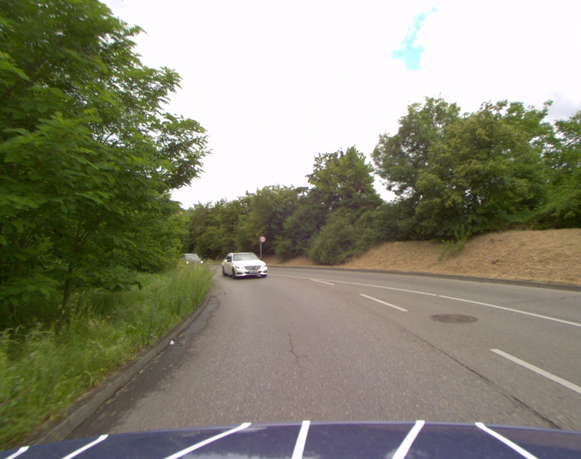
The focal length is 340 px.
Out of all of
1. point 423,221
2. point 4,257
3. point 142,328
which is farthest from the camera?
point 423,221

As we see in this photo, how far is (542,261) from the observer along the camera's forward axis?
12.0 metres

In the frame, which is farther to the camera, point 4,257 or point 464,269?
point 464,269

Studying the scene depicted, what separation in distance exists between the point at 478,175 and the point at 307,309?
1222 centimetres

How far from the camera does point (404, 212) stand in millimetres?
21977

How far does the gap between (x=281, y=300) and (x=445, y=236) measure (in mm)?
13232

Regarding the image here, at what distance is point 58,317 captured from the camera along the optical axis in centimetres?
677

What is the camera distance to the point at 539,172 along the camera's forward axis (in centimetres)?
1697

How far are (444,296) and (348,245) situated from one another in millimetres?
15441

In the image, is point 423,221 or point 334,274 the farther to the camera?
point 423,221

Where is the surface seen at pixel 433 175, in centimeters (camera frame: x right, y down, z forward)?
(776, -287, 1808)

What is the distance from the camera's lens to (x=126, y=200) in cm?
571

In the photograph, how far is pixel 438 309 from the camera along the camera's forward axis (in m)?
7.94

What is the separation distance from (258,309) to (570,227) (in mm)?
13958

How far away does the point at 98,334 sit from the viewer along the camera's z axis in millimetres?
4506

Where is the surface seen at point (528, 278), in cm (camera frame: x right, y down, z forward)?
(863, 178, 1167)

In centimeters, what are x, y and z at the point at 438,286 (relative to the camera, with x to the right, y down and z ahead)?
(535, 207, 1178)

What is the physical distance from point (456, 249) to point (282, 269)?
13.7 m

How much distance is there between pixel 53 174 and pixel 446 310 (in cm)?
782

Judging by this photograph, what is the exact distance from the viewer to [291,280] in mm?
17196

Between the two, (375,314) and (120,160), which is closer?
(120,160)

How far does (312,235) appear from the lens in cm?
2918

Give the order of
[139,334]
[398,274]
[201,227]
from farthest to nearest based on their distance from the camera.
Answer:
[201,227]
[398,274]
[139,334]
